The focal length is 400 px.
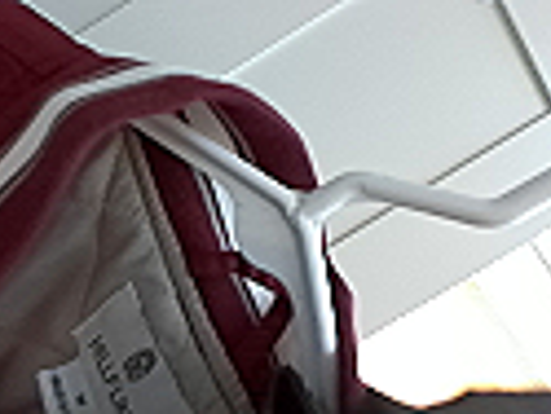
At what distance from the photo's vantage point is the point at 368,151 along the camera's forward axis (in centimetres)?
37.3

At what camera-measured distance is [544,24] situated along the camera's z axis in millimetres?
382

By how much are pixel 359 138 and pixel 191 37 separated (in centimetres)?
18.5

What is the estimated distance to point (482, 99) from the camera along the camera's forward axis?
14.91 inches

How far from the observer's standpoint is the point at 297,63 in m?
0.38

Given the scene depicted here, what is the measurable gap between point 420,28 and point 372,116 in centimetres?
9.1

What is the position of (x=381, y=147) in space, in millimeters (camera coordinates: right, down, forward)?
(96, -54, 374)

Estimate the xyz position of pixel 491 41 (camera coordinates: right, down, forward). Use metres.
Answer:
(0.194, -0.149, 0.381)

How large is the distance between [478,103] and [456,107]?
0.065 ft

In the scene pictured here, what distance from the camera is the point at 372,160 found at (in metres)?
0.37

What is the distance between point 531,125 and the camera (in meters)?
0.38

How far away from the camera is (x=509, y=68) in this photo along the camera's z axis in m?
0.38

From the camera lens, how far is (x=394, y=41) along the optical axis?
37.8cm

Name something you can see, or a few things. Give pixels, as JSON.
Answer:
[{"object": "white hanger", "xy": [315, 209]}]

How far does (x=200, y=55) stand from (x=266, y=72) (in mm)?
66
